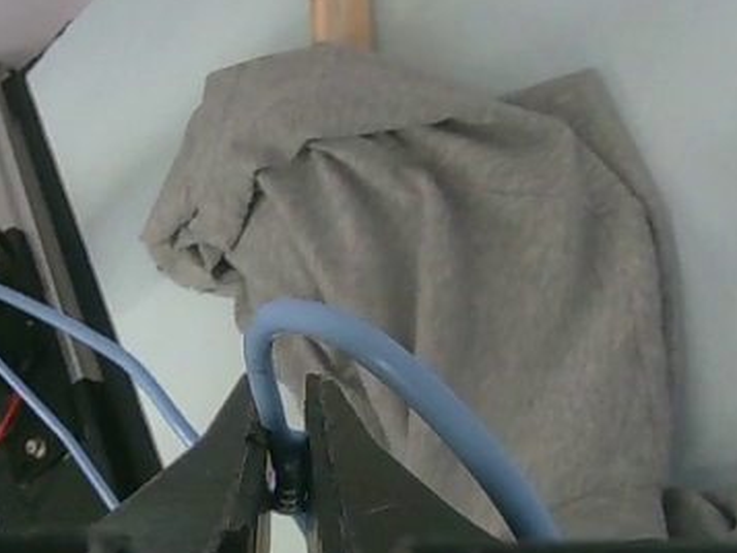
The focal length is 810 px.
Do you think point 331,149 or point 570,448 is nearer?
point 570,448

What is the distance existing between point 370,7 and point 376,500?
0.454 m

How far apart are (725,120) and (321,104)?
0.186 metres

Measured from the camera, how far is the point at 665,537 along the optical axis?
1.016ft

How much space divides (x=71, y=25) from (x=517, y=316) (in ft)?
1.625

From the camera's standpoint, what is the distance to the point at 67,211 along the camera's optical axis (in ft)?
2.015

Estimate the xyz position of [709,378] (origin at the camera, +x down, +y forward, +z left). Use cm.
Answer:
(4.4, 35.7, -14.5)

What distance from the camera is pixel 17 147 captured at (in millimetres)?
664

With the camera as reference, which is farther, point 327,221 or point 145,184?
point 145,184

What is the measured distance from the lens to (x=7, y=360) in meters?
0.555

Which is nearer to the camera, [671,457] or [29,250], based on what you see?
[671,457]

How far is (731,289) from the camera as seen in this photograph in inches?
14.24

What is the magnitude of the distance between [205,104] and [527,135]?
0.568 ft

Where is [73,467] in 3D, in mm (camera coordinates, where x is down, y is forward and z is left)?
(130, 532, 201)

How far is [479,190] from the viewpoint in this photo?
0.389 metres

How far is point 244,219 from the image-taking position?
416mm

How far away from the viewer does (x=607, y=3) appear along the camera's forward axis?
0.427m

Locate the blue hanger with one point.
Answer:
[422, 378]
